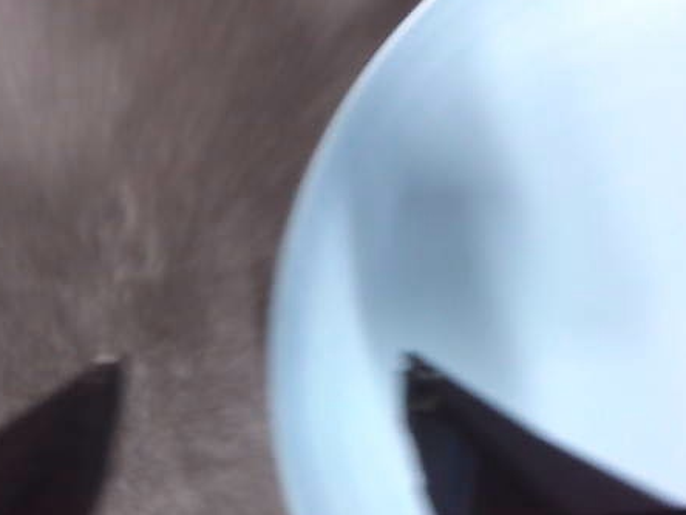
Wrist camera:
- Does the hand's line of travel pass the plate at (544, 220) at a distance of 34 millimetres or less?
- no
